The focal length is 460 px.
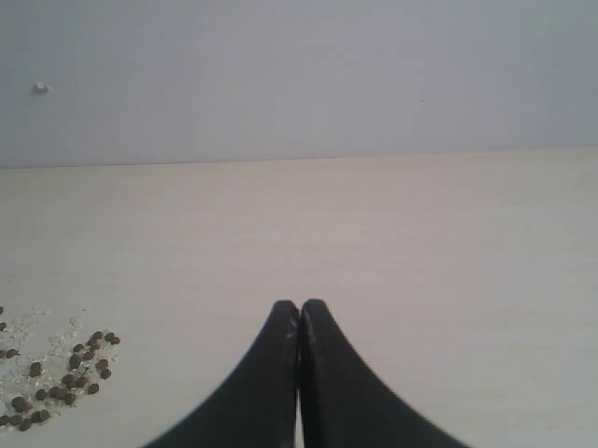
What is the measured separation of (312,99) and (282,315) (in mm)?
569

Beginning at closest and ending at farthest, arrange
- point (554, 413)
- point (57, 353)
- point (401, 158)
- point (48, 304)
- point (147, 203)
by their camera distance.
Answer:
point (554, 413) → point (57, 353) → point (48, 304) → point (147, 203) → point (401, 158)

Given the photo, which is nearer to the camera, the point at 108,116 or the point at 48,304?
the point at 48,304

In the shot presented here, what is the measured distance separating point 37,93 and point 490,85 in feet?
2.10

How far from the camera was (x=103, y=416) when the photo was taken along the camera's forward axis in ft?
1.07

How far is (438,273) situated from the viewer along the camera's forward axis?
1.438 ft

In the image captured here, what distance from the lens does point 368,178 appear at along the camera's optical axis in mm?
622

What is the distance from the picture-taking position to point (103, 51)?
63.9 centimetres

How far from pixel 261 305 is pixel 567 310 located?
258mm

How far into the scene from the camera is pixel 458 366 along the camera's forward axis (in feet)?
1.12

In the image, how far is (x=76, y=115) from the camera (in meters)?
0.70

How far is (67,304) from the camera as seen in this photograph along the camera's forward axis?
436 millimetres

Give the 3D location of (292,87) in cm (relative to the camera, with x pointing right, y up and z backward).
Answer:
(-0.7, 16.5, -63.9)

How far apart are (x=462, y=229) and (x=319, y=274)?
0.17 meters

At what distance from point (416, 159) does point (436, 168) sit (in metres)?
0.04

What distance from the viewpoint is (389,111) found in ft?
2.12

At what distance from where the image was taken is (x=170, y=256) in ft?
1.62

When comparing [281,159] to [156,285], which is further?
[281,159]

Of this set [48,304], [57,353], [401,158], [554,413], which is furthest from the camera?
[401,158]

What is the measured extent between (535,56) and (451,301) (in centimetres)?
36.8

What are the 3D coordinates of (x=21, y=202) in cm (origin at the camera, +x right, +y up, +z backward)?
(-37.4, 0.6, -63.1)

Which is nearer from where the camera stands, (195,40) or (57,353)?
(57,353)

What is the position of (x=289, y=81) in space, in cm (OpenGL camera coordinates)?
(-1.2, 17.2, -63.5)
